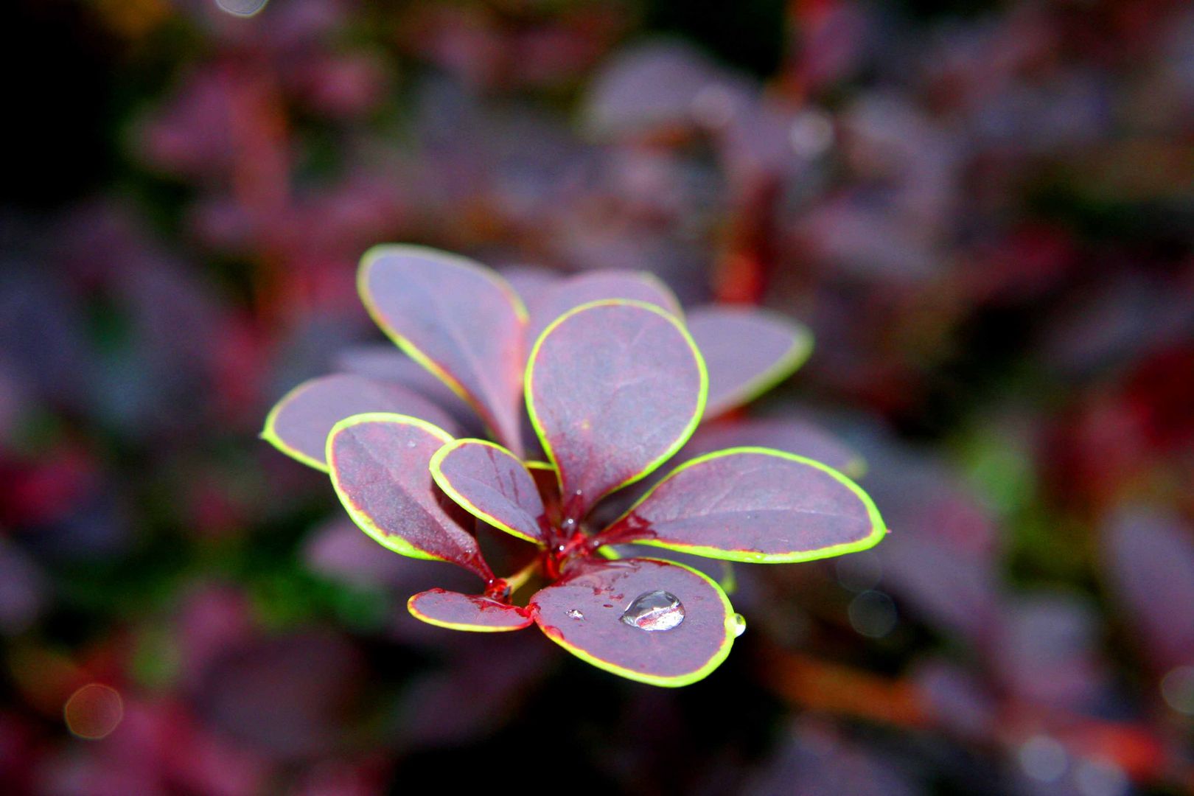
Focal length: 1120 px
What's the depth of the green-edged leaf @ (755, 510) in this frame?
78 mm

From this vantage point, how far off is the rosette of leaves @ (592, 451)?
80 mm

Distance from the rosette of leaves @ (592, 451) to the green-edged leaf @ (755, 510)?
12 mm

